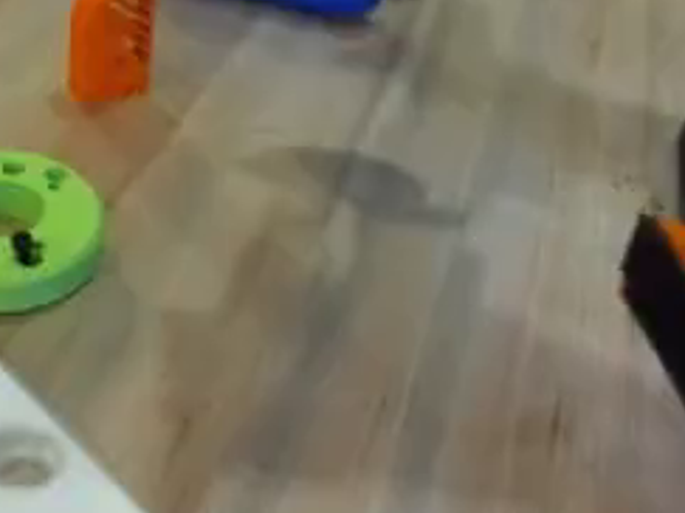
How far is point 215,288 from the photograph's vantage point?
1.402 ft

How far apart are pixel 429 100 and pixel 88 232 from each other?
24.4 centimetres

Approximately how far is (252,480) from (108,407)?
0.058 meters

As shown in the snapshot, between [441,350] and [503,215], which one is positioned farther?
[503,215]

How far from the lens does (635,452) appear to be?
0.408m

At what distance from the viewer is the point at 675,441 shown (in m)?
0.416

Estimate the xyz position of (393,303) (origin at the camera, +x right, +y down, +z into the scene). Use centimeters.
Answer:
(2.0, 1.9, 44.5)

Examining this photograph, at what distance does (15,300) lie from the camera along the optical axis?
38.5cm

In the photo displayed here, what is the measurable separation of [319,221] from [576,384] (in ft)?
0.425

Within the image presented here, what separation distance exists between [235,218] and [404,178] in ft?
0.315

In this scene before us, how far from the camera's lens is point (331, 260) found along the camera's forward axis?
18.04 inches

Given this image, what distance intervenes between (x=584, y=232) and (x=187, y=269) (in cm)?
19.6

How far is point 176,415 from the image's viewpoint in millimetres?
370

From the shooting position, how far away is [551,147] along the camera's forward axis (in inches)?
22.42

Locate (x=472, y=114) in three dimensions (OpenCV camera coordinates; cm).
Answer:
(6.9, -7.8, 58.1)

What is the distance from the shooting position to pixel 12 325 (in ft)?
1.265

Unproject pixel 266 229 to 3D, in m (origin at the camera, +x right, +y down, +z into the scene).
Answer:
(-0.035, -0.012, 0.465)

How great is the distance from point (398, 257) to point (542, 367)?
0.256 feet

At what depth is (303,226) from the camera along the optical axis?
472 mm
